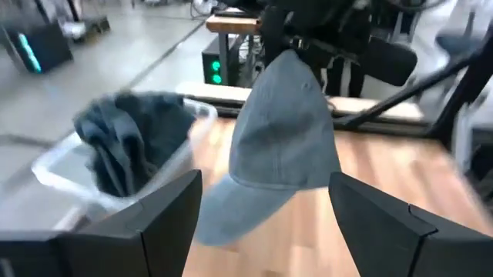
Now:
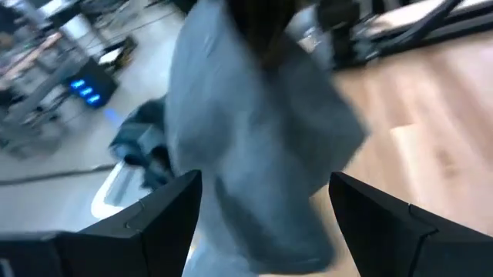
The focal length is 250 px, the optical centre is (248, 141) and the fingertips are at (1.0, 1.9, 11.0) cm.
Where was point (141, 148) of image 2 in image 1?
[110, 131]
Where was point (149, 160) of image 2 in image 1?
[116, 145]
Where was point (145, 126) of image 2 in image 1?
[118, 112]
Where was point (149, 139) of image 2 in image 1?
[123, 126]
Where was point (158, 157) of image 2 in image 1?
[127, 144]
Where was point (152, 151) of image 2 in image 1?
[125, 138]
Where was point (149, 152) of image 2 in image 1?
[121, 138]
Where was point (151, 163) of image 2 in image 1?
[114, 148]
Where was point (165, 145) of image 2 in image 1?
[136, 136]
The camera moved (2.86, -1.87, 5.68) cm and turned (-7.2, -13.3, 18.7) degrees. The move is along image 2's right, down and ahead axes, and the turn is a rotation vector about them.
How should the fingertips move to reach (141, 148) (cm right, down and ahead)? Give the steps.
In image 1: (110, 131)
Lens distortion: small
With the camera's turn undone = (110, 131) rotated by (7.2, 13.3, -18.7) degrees = (176, 134)
Shift in x = 176 - 141 = 35 px
Pixels from centre = 176 - 248 = -72 px
Depth = (focal length · move right - pixels from centre · move ahead) / shift = (250 · 2.86 - (-72) · 5.68) / 35 = (715 - (-408.96)) / 35 = 1123.96 / 35 = 32.1 cm
Right of the camera = (x - centre x) · depth / focal length = (141 - 248) · 32.1 / 250 = -13.7 cm
Down from the camera = (y - centre y) · depth / focal length = (148 - 141) · 32.1 / 250 = 0.9 cm
From the fingertips = (right, down, depth) - fingertips = (-13.7, 0.9, 32.1) - (1.0, 1.9, 11.0) = (-14.7, -1.0, 21.1) cm
Would the fingertips close on that exact spot? no
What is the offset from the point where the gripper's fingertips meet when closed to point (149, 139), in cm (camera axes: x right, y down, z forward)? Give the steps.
In image 1: (123, 126)
Lens distortion: small
With the camera's turn undone = (123, 126) rotated by (7.2, 13.3, -18.7) degrees = (184, 126)
Shift in x = 184 - 149 = 35 px
Pixels from centre = 184 - 248 = -64 px
Depth = (focal length · move right - pixels from centre · move ahead) / shift = (250 · 2.86 - (-64) · 5.68) / 35 = (715 - (-363.52)) / 35 = 1078.52 / 35 = 30.8 cm
Right of the camera = (x - centre x) · depth / focal length = (149 - 248) · 30.8 / 250 = -12.2 cm
Down from the camera = (y - centre y) · depth / focal length = (139 - 141) · 30.8 / 250 = -0.2 cm
From the fingertips = (right, down, depth) - fingertips = (-12.2, -0.2, 30.8) - (1.0, 1.9, 11.0) = (-13.2, -2.1, 19.8) cm
Would the fingertips close on that exact spot? no
